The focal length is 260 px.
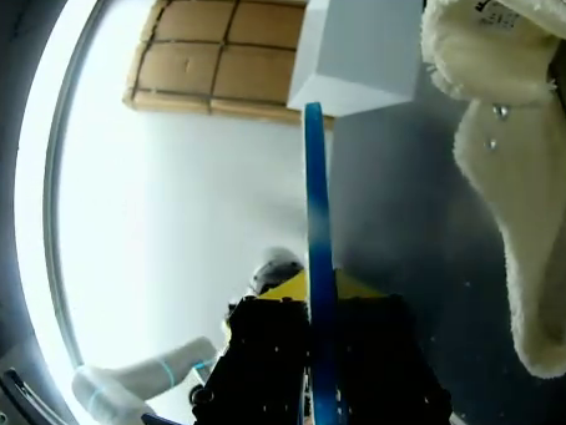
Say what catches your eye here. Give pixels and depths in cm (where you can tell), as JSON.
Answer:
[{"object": "white shoebox", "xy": [360, 26], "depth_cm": 26.4}, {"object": "insole", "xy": [317, 296]}]

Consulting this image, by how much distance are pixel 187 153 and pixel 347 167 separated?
1185 mm

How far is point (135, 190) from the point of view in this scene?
1.471 meters

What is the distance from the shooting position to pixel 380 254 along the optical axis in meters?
0.372

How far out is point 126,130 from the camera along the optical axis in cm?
141.6

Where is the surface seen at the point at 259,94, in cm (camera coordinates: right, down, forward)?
(-14.1, -63.5, 133.2)

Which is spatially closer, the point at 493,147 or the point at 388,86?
the point at 493,147

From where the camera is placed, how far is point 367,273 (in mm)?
413

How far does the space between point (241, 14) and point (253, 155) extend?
0.893m

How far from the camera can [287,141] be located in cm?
150.4

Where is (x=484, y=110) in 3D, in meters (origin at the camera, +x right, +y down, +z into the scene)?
(0.088, -0.044, 0.085)

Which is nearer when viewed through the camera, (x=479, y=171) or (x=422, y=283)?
(x=479, y=171)

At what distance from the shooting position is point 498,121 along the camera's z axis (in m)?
0.084

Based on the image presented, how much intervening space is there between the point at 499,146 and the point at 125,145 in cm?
178.2

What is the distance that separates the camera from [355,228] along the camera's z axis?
0.482 m

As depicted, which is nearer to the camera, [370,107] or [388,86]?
[388,86]

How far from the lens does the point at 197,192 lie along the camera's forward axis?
1.511m

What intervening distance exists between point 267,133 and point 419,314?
1.385 m
